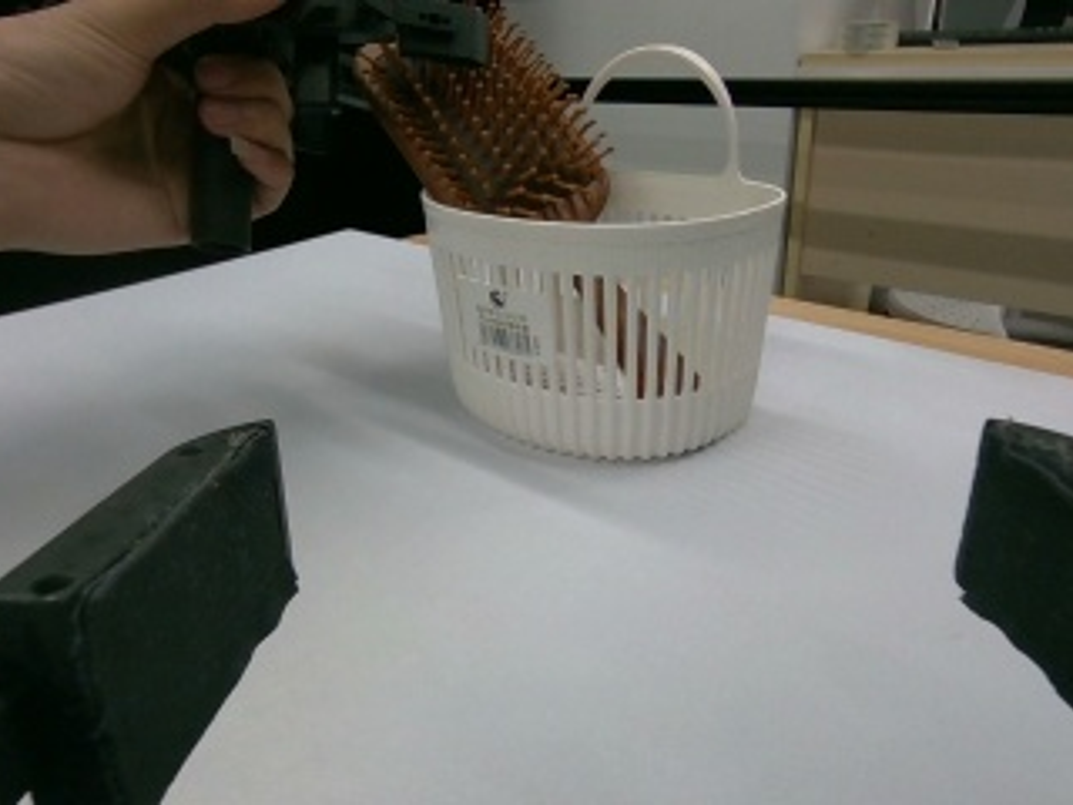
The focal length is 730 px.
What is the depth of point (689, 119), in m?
1.508
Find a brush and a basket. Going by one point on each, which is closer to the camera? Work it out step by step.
Brush: at (497, 129), depth ≈ 33.8 cm
Basket: at (611, 316), depth ≈ 27.3 cm
Depths: 27.3 < 33.8
Answer: basket
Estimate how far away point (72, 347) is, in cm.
45.2
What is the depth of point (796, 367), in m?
0.391
